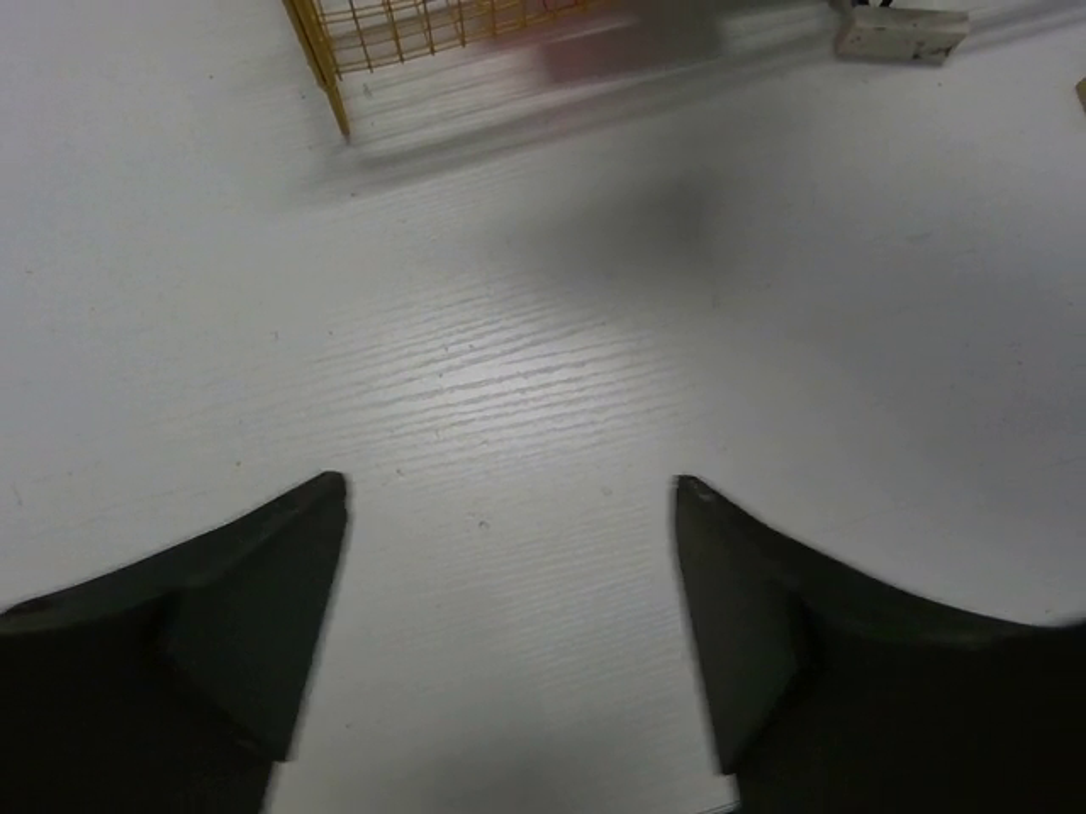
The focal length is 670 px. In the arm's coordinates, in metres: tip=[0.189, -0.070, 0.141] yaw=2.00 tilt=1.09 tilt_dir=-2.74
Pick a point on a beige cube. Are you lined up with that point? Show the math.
Beige cube: at (900, 34)
Spot straight below the gripper: (506, 517)
Gap right in the image ≈ 0.183 m
Gap up in the image ≈ 0.222 m
Image right, in the arm's axes = (cos(yaw), sin(yaw)) = (cos(2.00), sin(2.00)) = (-0.416, 0.909)
Image up, in the arm's axes = (-sin(yaw), cos(yaw)) = (-0.909, -0.416)
Move = gap right × image right + gap up × image up = 0.183 × (-0.416, 0.909) + 0.222 × (-0.909, -0.416) = (-0.278, 0.074) m
Target = tip + move = (0.189, -0.070) + (-0.278, 0.074) = (-0.089, 0.004) m
Distance to move = √((-0.278)² + 0.074²) = 0.288 m
Lined up (within 0.02 m)? 0.288 ≥ 0.02, so no
